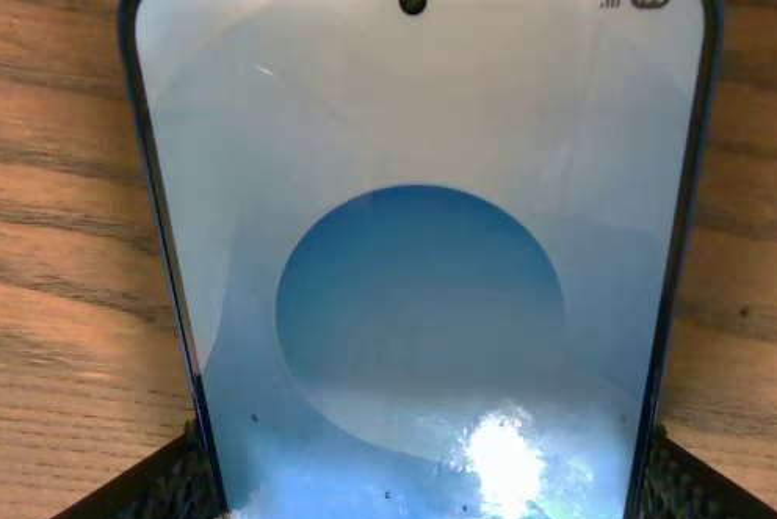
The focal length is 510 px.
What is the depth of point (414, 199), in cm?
6.9
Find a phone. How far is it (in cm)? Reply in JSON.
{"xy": [425, 157], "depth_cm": 6.7}
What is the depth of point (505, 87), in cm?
6.3
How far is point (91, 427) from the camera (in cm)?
9.4
